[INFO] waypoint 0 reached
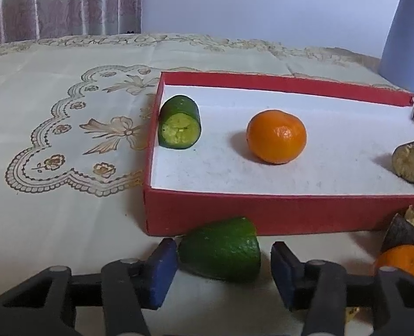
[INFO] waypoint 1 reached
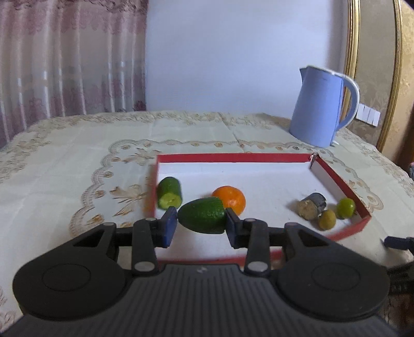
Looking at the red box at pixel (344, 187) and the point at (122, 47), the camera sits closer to the red box at pixel (344, 187).
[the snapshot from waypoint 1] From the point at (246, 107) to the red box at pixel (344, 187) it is 94.6 cm.
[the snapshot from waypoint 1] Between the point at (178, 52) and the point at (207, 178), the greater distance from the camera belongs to the point at (178, 52).
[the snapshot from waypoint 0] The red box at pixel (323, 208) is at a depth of 17.1 cm.
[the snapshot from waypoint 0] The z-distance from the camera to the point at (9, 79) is 38.4 cm.
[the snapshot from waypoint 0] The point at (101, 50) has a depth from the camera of 49.0 cm.
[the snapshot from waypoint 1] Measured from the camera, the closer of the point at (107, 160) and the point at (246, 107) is the point at (107, 160).
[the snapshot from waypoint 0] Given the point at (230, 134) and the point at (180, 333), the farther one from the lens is the point at (230, 134).
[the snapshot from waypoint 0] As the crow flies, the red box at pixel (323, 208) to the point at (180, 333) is 10.0 cm.
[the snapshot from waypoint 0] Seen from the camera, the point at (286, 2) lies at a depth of 103.7 cm.
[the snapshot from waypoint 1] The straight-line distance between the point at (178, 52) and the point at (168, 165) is 102.9 cm.
